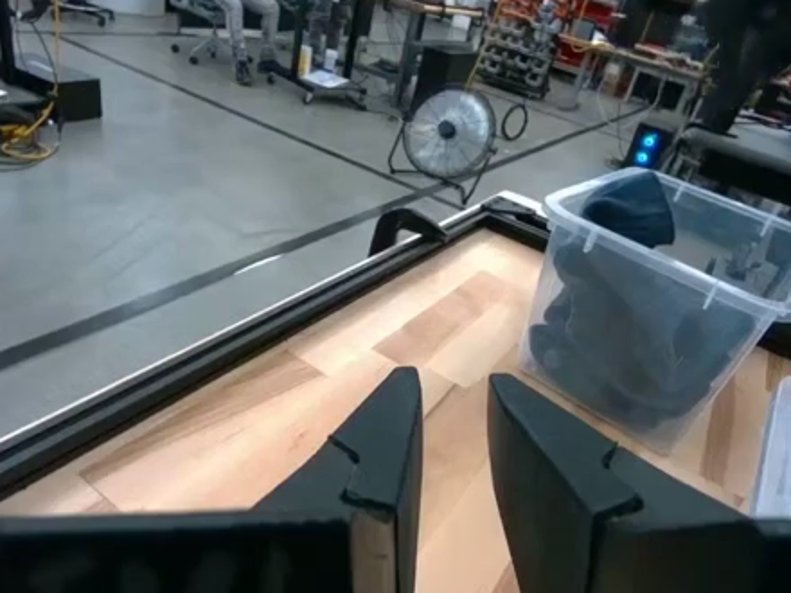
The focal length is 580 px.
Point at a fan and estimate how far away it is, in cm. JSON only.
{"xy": [448, 128], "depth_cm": 318.2}
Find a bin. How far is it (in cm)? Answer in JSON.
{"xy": [673, 279], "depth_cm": 36.9}
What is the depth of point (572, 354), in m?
0.44
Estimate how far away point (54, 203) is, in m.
2.18
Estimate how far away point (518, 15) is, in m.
4.18
